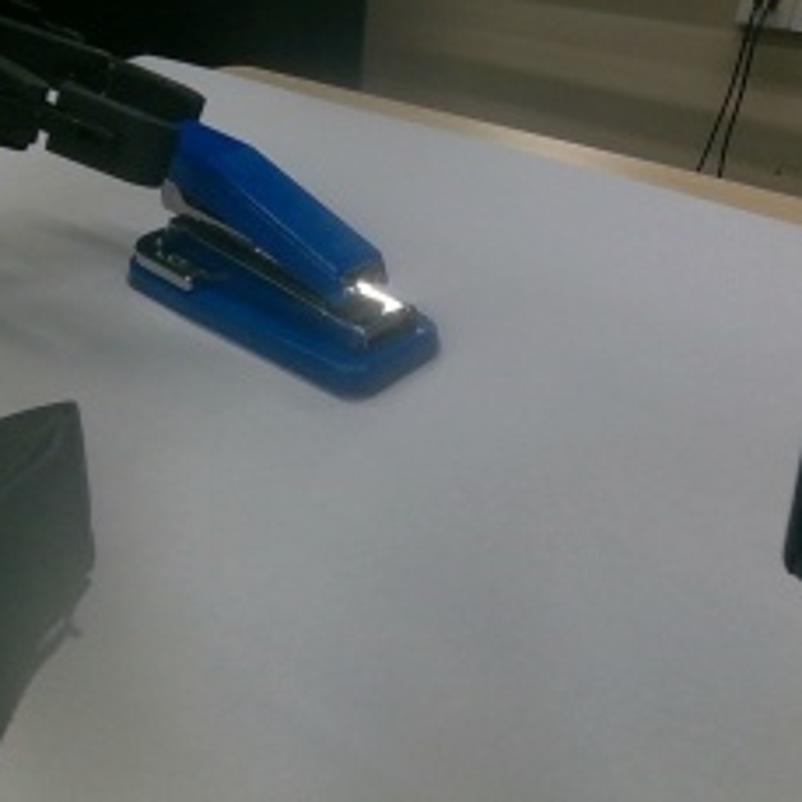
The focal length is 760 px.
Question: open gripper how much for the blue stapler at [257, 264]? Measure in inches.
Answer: 2.2 in

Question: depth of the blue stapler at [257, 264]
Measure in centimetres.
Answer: 28.1 cm

